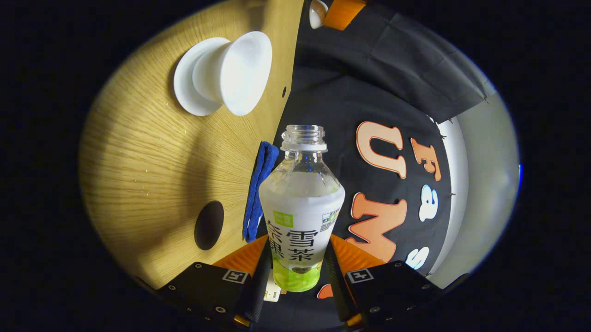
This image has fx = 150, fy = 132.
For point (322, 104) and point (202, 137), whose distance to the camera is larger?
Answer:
point (322, 104)
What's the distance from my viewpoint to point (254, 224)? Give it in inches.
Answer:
15.9
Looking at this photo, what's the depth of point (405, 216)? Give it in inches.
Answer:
20.3
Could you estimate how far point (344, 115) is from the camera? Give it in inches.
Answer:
24.7
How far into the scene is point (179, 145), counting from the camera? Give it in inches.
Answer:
3.7
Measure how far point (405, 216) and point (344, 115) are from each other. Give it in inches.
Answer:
24.2
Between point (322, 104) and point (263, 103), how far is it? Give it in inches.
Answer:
16.0
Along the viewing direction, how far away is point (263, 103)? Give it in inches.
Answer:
12.7
